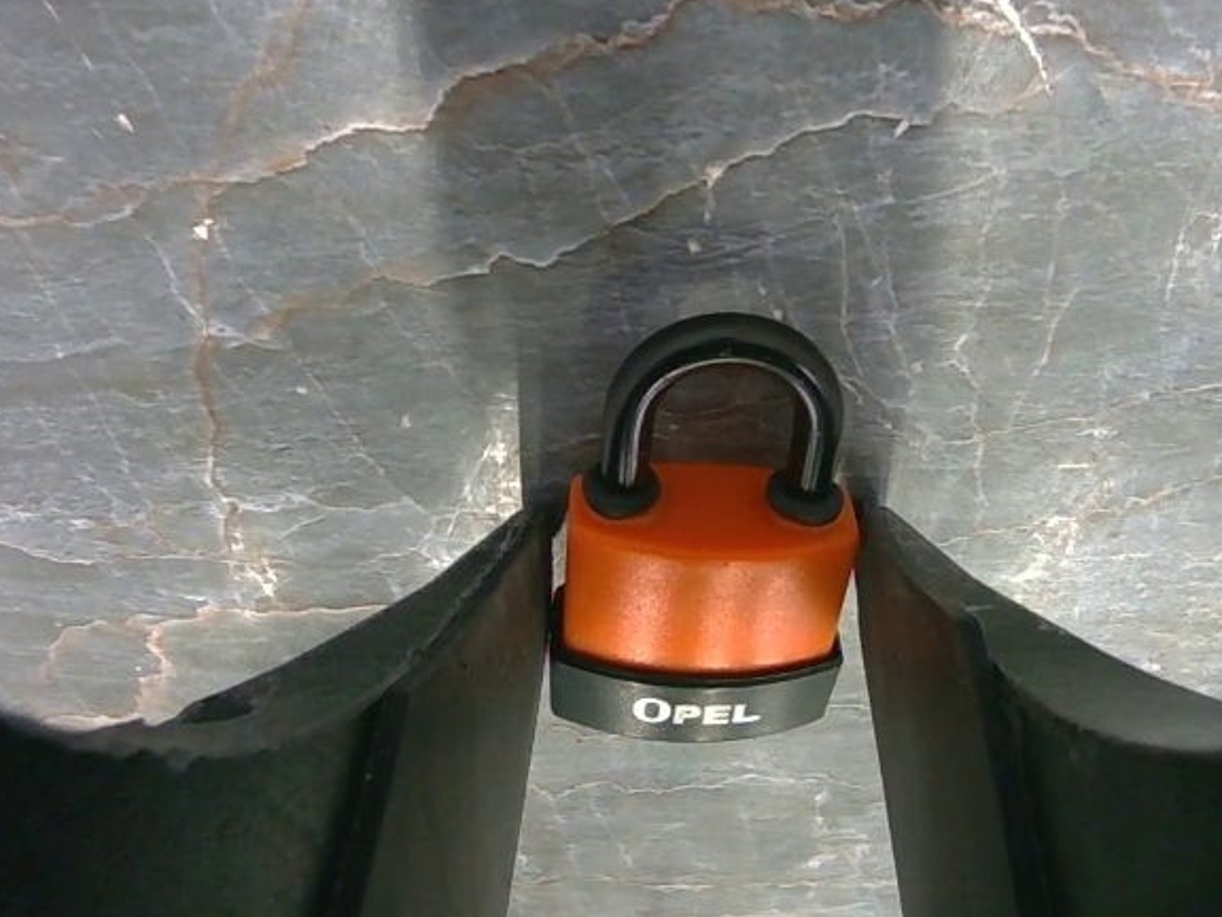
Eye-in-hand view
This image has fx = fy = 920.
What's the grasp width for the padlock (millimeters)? 41
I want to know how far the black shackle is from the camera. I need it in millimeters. 117
